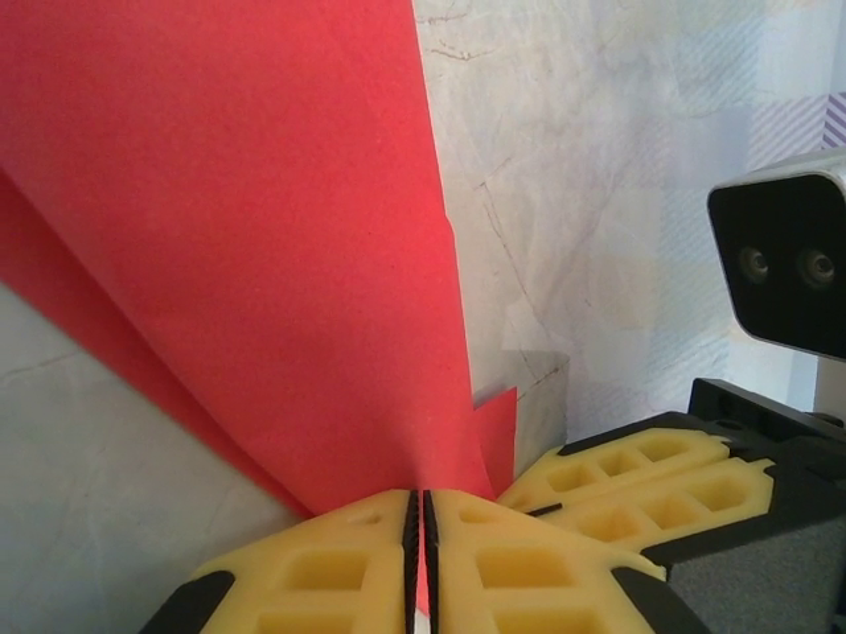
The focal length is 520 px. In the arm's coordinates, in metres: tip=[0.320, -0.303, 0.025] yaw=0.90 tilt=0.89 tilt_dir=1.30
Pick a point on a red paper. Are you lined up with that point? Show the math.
Red paper: pixel (228, 161)
Where the gripper would land, going straight down: (392, 502)
Error right in the picture: about -0.031 m
Error up in the picture: about 0.058 m
Picture right, in the arm's axes = (cos(yaw), sin(yaw)) = (cos(0.90), sin(0.90)) = (0.622, 0.783)
Picture up, in the arm's axes = (-sin(yaw), cos(yaw)) = (-0.783, 0.622)
Move = error right * picture right + error up * picture up = -0.031 * (0.622, 0.783) + 0.058 * (-0.783, 0.622) = (-0.065, 0.012) m
Goal = tip + move = (0.320, -0.303) + (-0.065, 0.012) = (0.255, -0.291) m
Length of the move = sqrt((-0.065)^2 + 0.012^2) = 0.066 m
Lined up (within 0.02 m)? 0.066 >= 0.02, so no
